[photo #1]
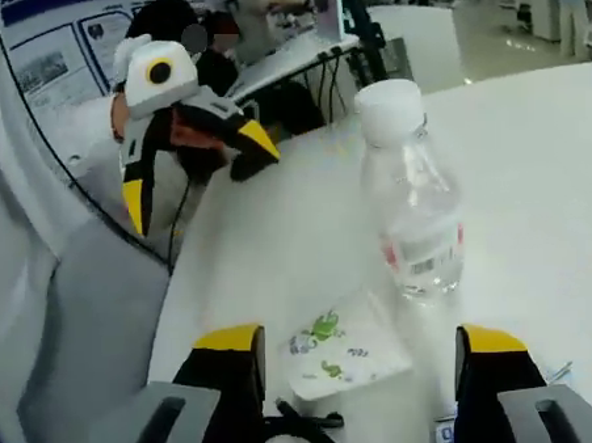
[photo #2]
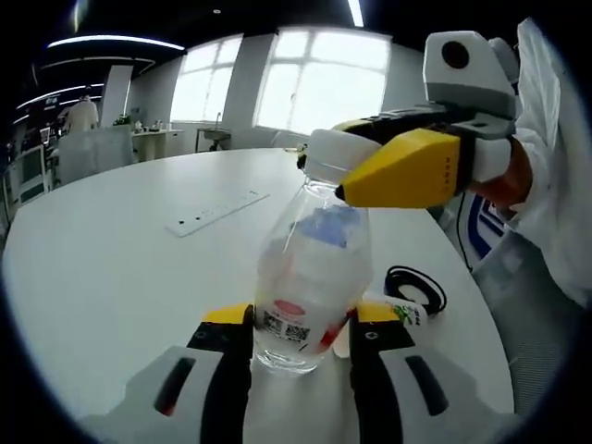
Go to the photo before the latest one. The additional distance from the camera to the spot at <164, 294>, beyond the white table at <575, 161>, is 19.5 cm.
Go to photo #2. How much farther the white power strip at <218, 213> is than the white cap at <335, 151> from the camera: 29.0 cm.
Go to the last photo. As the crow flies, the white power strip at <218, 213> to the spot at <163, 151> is 315.8 cm.
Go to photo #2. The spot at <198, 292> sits 18.5 cm from the camera.
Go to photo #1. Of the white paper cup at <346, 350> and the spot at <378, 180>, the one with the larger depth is the white paper cup at <346, 350>.
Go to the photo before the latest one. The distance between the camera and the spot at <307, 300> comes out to 26.7 cm.
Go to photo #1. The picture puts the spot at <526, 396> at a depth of 4.2 cm.
